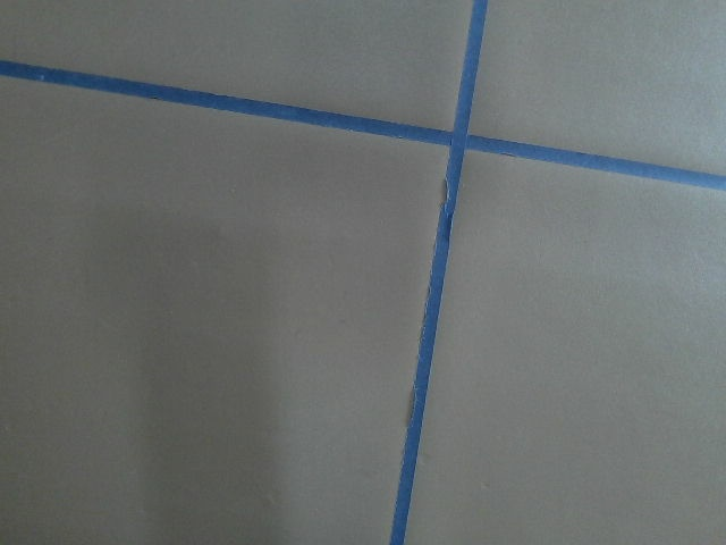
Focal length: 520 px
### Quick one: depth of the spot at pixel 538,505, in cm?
38.8 cm

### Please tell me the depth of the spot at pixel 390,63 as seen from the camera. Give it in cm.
36.5 cm

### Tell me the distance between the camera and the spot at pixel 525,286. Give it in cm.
37.8 cm

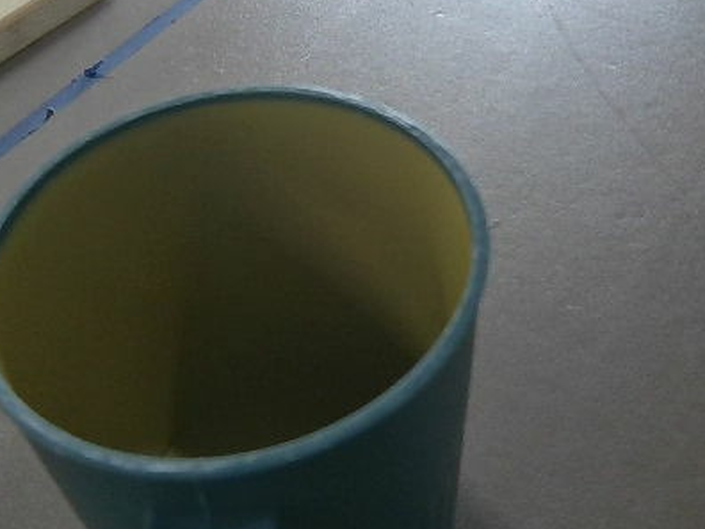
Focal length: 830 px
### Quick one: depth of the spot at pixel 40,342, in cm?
14.5 cm

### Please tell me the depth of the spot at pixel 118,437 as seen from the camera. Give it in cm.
17.4 cm

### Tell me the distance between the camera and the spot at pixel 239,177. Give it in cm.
16.7 cm

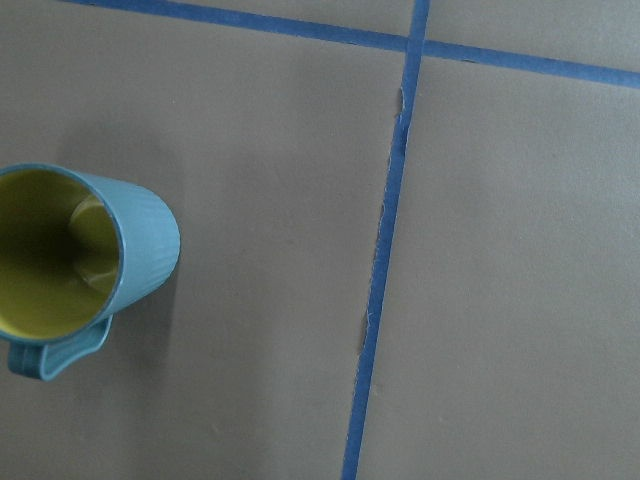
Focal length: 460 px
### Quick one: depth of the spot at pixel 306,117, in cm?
30.5 cm

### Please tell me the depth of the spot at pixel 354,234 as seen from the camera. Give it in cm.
31.0 cm

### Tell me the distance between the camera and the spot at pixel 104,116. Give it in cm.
30.4 cm

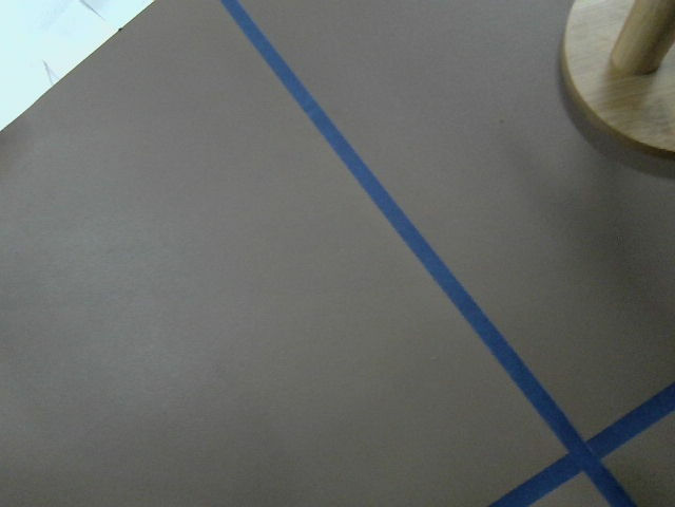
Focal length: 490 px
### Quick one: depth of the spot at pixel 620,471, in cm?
23.4 cm

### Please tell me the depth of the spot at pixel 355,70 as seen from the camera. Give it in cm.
31.0 cm

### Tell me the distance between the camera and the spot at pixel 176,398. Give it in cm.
30.3 cm

